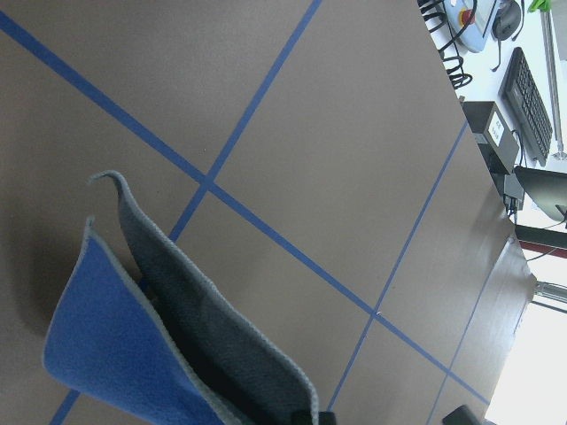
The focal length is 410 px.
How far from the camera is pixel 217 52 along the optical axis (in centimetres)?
39.4

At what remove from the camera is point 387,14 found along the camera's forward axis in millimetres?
553

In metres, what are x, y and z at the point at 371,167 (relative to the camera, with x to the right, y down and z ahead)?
(0.126, -0.068, 0.594)

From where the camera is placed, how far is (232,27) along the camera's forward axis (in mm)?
399

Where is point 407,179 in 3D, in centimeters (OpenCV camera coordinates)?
(20.0, -5.7, 66.4)

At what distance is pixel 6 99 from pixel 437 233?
689 millimetres

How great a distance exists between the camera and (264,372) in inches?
7.29

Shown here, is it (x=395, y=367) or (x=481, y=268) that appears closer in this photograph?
(x=395, y=367)

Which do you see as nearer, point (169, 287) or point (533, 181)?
point (169, 287)

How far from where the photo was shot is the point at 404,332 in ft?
2.473

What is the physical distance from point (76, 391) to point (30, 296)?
0.328ft

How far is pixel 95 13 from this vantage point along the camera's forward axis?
31.7 cm

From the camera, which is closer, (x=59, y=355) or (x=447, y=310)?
(x=59, y=355)

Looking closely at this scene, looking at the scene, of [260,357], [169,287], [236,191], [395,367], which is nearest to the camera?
[260,357]

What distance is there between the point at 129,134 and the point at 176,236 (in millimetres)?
106

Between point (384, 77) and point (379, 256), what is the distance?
10.58 inches

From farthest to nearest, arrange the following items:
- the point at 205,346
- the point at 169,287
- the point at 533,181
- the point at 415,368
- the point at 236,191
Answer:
1. the point at 533,181
2. the point at 415,368
3. the point at 236,191
4. the point at 169,287
5. the point at 205,346

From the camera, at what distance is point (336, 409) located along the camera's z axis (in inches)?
25.50

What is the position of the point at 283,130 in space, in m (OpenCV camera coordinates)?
(-0.001, -0.096, 0.468)

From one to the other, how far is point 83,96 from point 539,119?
51.84 inches

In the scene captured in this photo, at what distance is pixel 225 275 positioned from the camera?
0.450 meters

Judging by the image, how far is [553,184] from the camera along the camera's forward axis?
917 mm

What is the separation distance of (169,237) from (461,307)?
0.745 meters
